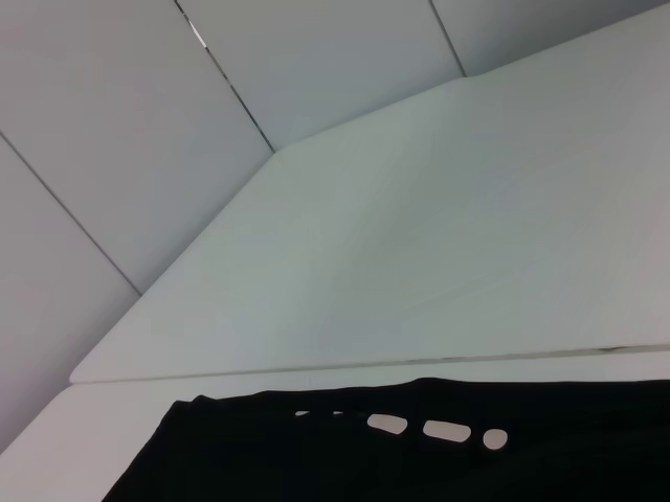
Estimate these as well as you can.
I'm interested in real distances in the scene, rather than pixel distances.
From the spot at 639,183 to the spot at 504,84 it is 40.3cm.
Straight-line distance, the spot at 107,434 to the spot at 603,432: 50.0cm.
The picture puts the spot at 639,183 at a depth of 51.8cm.
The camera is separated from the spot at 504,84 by 88.0cm.
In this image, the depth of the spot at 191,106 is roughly 111.2cm.
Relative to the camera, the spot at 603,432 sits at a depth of 33.8cm.
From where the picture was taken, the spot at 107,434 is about 65.4cm away.
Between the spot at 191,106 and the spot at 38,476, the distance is 66.7cm.
